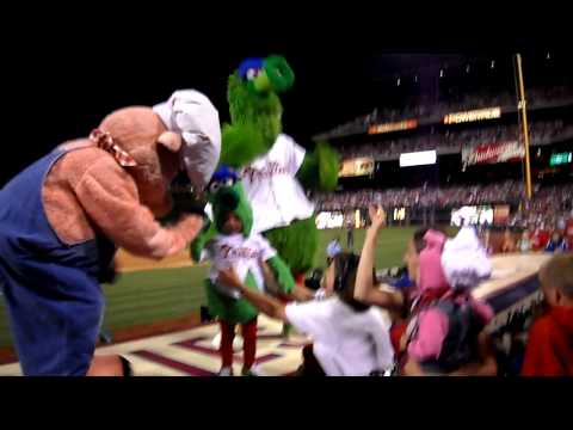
280 centimetres: is the green furry mascot seen at <272, 164> farther than that from the camera? Answer yes or no. -> yes
910 centimetres: is the backpack seen at <455, 335> farther than that from the camera? Answer yes or no. -> no
380 centimetres: is the spot at pixel <515, 165> farther than that from the camera? Answer yes or no. -> yes
